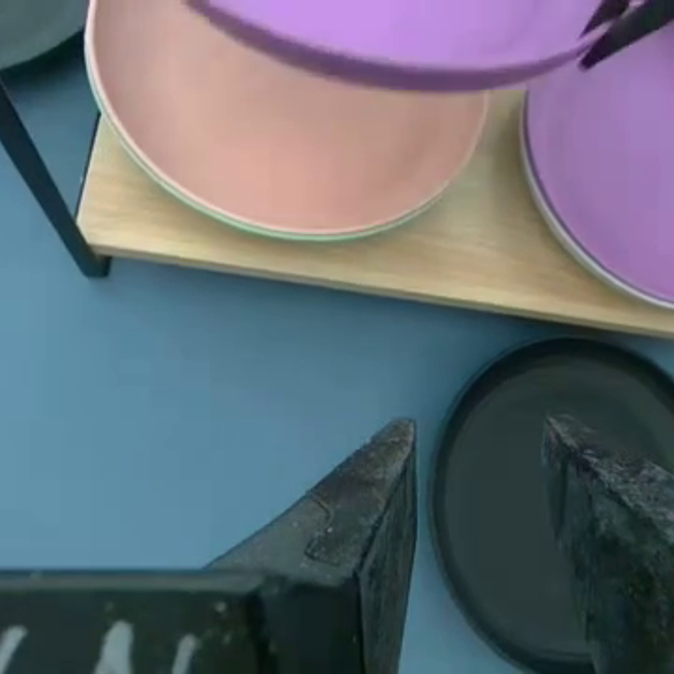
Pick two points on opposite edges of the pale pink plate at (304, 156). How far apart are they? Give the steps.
Real span ~ 16.8 cm
Edge pixels: (89, 77), (445, 187)
Span in the image = sqrt((445 - 89)**2 + (187 - 77)**2) = 373 px
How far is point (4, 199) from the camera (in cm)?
32.0
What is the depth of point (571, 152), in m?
0.362
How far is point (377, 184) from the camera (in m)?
0.318
